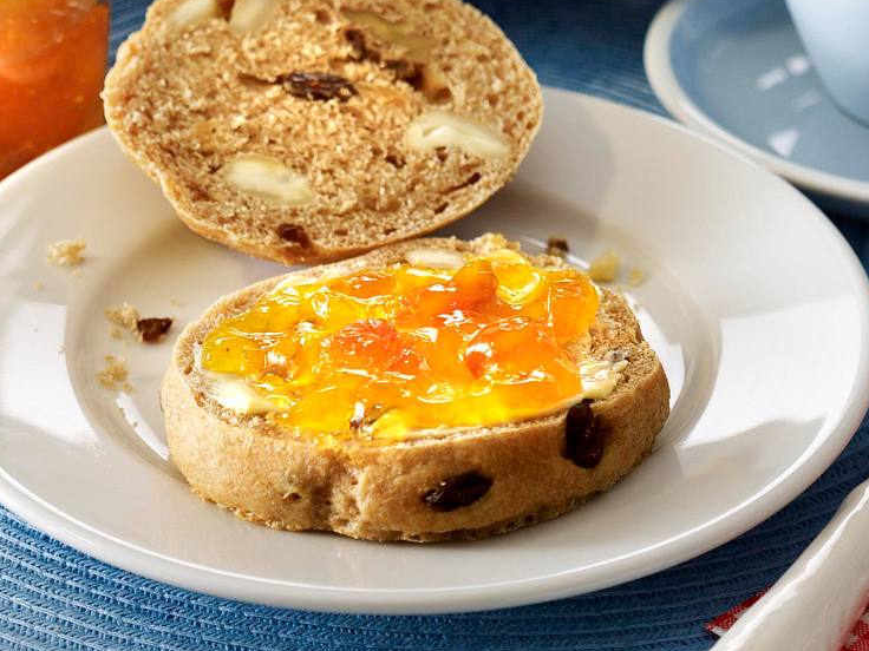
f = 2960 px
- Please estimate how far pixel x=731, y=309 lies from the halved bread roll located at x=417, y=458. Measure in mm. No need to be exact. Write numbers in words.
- One hundred three millimetres.
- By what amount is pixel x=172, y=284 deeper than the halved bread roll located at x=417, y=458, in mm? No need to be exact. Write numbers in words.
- Ninety-two millimetres.
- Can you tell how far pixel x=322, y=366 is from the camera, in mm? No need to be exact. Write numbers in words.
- Six hundred twenty-one millimetres.
